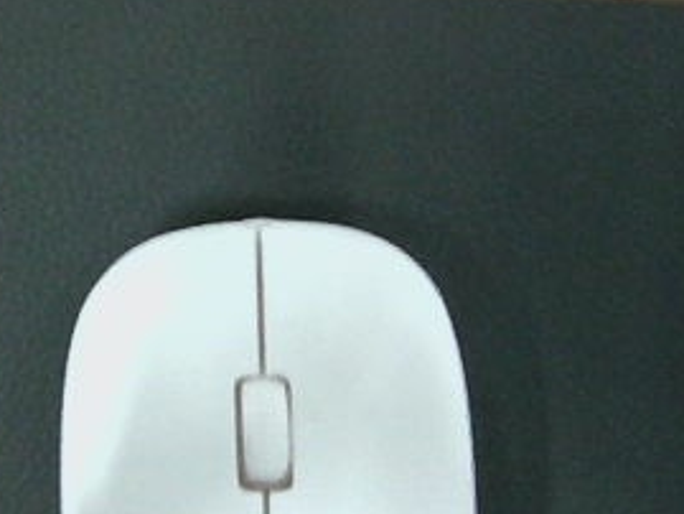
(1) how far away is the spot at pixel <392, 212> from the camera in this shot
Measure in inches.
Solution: ~7.0 inches
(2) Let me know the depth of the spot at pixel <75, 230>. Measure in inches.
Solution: ~6.9 inches
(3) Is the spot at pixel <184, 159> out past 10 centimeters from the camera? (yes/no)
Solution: Yes
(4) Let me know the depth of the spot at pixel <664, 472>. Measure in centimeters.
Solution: ~18.9 centimeters
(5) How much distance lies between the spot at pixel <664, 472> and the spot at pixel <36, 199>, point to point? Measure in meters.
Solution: ~0.105 meters
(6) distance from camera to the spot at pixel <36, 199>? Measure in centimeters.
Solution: ~17.4 centimeters
